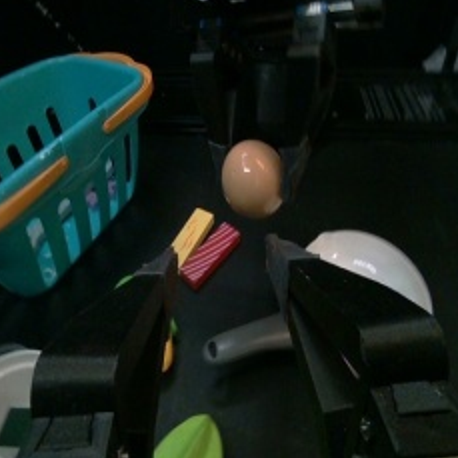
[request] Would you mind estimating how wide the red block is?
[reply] 2.5cm
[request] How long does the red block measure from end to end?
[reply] 7.9cm
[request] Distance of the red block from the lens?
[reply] 37.3cm
